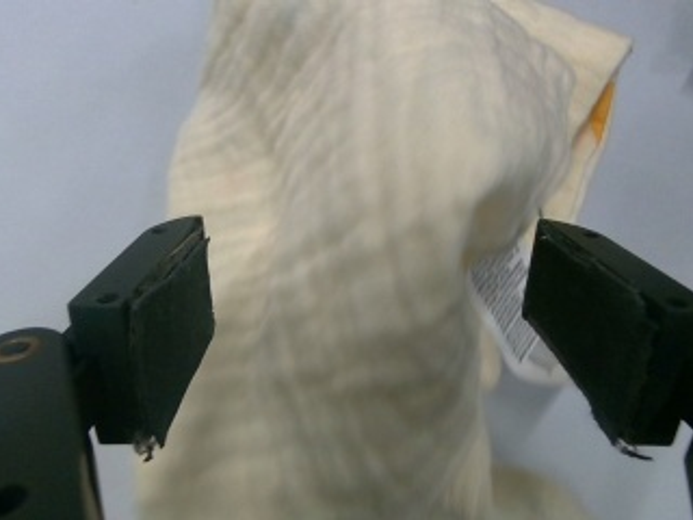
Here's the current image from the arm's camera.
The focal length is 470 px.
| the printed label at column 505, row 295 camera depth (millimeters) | 148 |
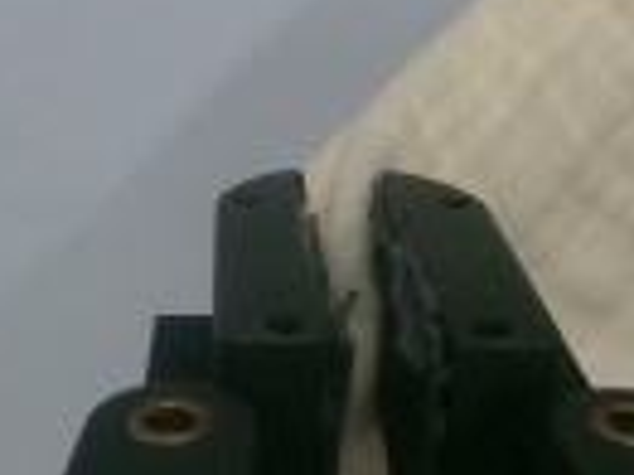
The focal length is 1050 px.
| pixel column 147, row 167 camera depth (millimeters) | 203 |
